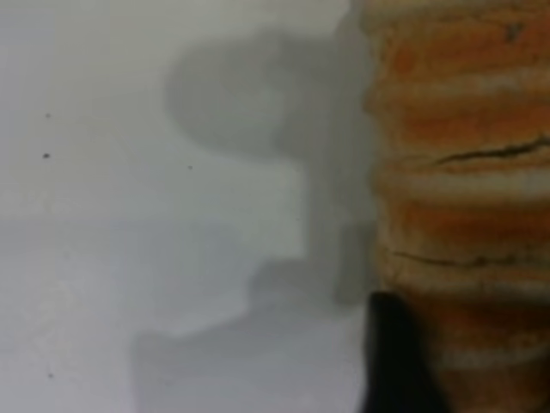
the surface at 105,24 distance from viewpoint = 13.9 cm.
depth to the surface at 62,86 = 14.2 cm.
the surface at 362,140 distance from viewpoint = 14.0 cm.
the surface at 272,196 to the surface at 142,37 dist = 5.4 cm.
